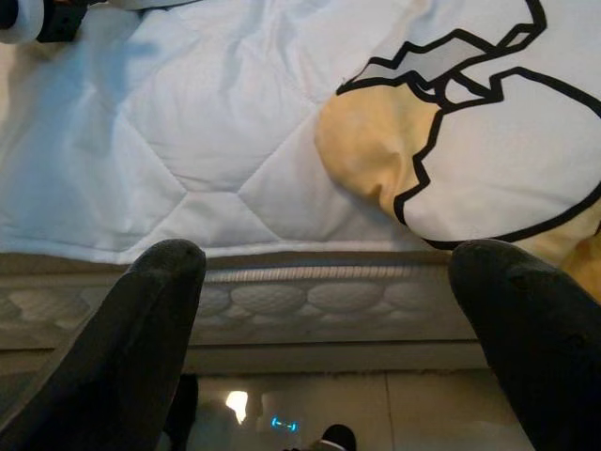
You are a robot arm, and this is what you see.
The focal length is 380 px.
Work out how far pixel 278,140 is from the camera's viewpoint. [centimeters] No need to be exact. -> The camera is 27 cm from pixel 278,140.
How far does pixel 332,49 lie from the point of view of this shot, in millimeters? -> Roughly 286 mm from the viewpoint.
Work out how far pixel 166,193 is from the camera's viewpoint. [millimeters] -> That's 272 mm.
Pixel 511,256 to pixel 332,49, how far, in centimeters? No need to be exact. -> Best guess: 25 cm.
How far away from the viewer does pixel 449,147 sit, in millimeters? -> Pixel 449,147 sits about 218 mm away.
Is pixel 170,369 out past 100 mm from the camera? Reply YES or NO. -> NO
